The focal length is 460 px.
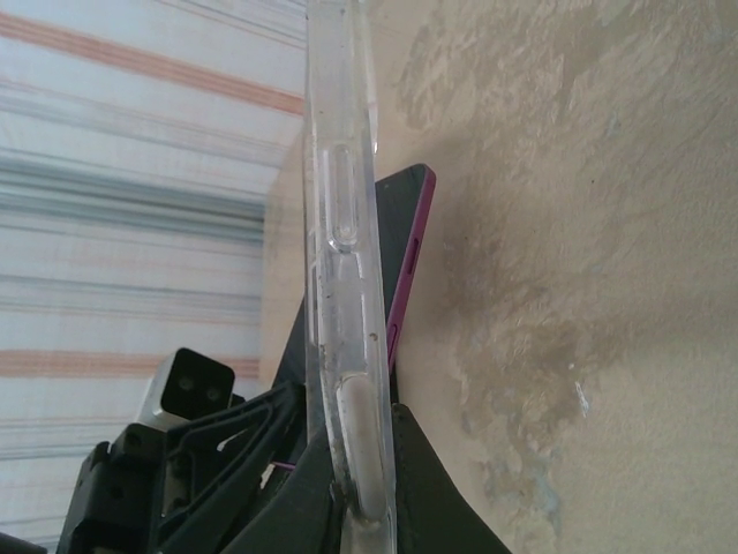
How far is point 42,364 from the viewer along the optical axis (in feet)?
2.015

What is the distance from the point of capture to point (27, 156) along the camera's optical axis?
2.055 ft

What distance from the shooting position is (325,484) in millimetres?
65

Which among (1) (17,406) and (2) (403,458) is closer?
(2) (403,458)

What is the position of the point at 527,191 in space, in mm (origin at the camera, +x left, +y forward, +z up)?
(-71, 200, 37)

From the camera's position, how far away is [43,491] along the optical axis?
0.575 metres

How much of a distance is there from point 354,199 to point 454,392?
0.585 ft

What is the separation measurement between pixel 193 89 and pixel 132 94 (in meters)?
0.072

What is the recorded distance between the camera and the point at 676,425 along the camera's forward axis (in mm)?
133

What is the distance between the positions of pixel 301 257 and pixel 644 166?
40.7cm

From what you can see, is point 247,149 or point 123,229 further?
point 123,229

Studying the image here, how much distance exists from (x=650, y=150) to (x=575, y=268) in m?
0.047

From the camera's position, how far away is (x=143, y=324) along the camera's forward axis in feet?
2.236

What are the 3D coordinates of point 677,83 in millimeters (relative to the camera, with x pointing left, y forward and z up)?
(-99, 143, 61)

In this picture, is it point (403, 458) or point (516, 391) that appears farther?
point (516, 391)

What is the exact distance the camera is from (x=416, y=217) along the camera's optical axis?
20.4 cm

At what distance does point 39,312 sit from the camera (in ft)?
2.068

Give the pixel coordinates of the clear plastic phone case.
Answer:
(340, 290)
